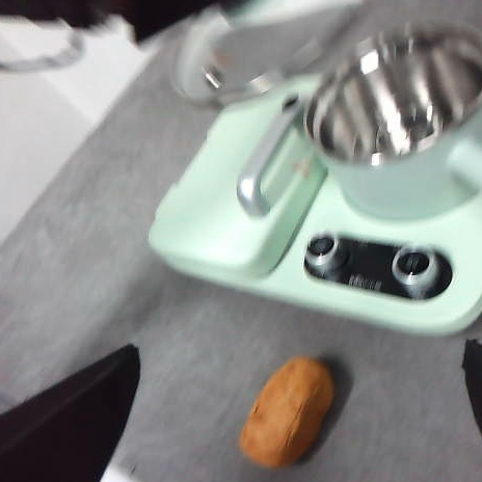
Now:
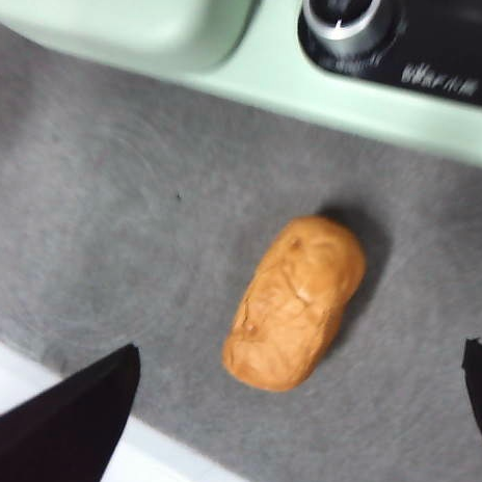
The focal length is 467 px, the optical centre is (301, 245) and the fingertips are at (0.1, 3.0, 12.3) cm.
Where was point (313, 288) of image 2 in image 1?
[297, 388]
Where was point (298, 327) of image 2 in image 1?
[285, 412]
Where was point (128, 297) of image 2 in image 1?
[188, 420]
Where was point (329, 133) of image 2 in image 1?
[322, 317]
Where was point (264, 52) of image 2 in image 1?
[288, 271]
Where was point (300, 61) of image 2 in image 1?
[304, 275]
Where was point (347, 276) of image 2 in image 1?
[318, 386]
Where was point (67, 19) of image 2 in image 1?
[202, 254]
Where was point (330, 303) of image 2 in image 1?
[306, 399]
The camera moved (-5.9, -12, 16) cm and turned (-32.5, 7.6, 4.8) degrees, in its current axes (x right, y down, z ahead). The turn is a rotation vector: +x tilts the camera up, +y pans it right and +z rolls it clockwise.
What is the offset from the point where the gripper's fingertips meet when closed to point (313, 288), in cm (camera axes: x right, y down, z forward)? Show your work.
Match in image 1: (297, 388)
Lens distortion: small
Corrected for the turn = (297, 388) rotated by (32.5, -7.6, -4.8) degrees = (234, 118)
Shift in y = 118 - 288 = -170 px
Pixels from centre = 118 - 245 = -127 px
Depth = (focal length * move down - pixels from centre * move ahead) / shift = (467 * (-12) - (-127) * 16) / (-170) = (-5604 - (-2032)) / (-170) = -3572 / (-170) = 21.0 cm
Right of the camera = (x - centre x) * depth / focal length = (313 - 301) * 21.0 / 467 = 0.5 cm
Down from the camera = (y - centre y) * depth / focal length = (288 - 245) * 21.0 / 467 = 1.9 cm
Offset = (right, down, depth) - fingertips = (0.5, 1.9, 21.0) - (0.1, 3.0, 12.3) = (0.4, -1.1, 8.7) cm
Between the fingers? no
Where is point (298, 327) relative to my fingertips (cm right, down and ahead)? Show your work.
Match in image 1: (285, 412)
Lens distortion: small
Corrected for the turn = (285, 412) rotated by (32.5, -7.6, -4.8) degrees = (225, 142)
Shift in y = 142 - 327 = -185 px
Pixels from centre = 142 - 245 = -103 px
Depth = (focal length * move down - pixels from centre * move ahead) / shift = (467 * (-12) - (-103) * 16) / (-185) = (-5604 - (-1648)) / (-185) = -3956 / (-185) = 21.4 cm
Right of the camera = (x - centre x) * depth / focal length = (298 - 301) * 21.4 / 467 = -0.1 cm
Down from the camera = (y - centre y) * depth / focal length = (327 - 245) * 21.4 / 467 = 3.8 cm
Offset = (right, down, depth) - fingertips = (-0.1, 3.8, 21.4) - (0.1, 3.0, 12.3) = (-0.2, 0.8, 9.1) cm
Between the fingers? no
